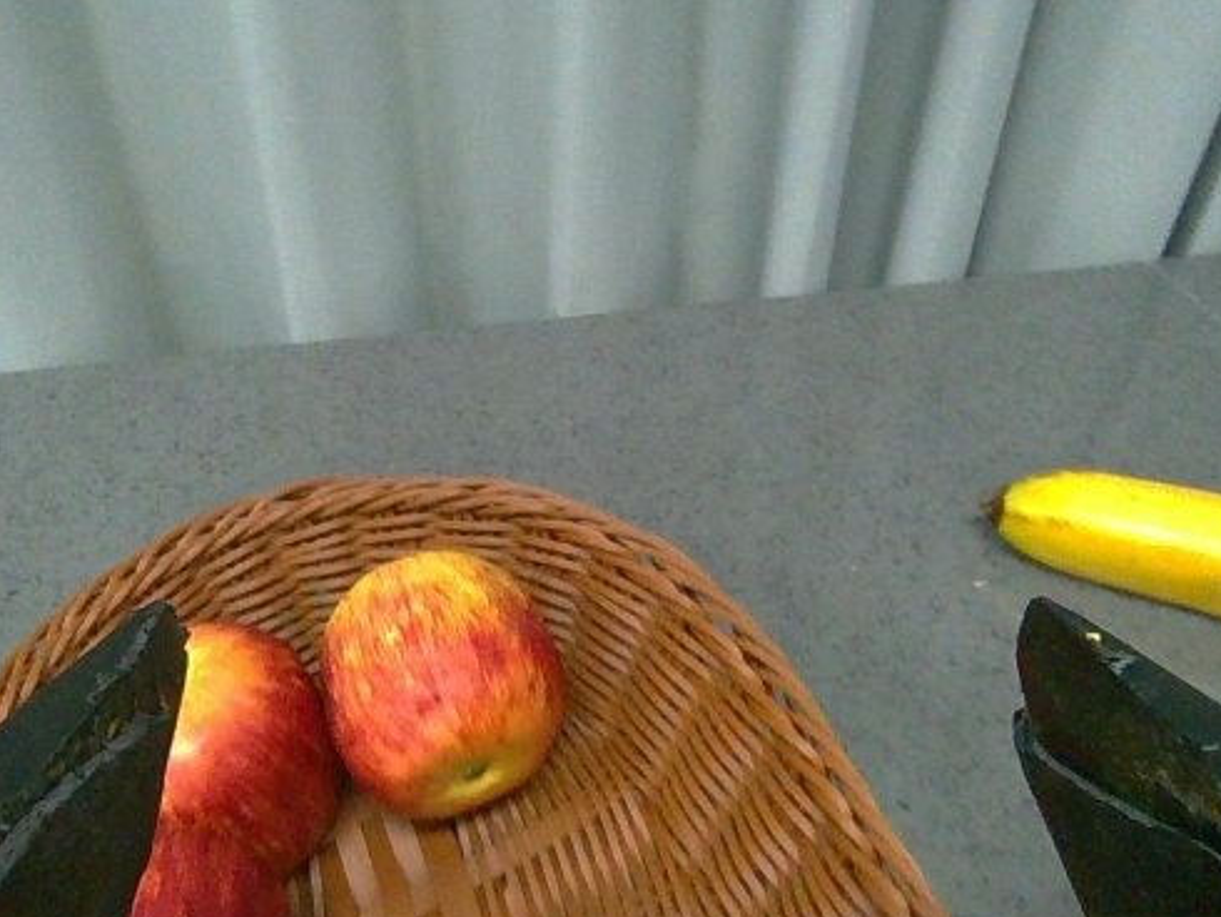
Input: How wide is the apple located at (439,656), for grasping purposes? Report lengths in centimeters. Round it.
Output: 6
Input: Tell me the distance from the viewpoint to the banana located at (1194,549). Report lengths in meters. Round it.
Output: 0.35
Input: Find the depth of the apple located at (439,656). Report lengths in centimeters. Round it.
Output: 26
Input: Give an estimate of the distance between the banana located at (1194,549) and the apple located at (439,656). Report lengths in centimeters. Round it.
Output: 28
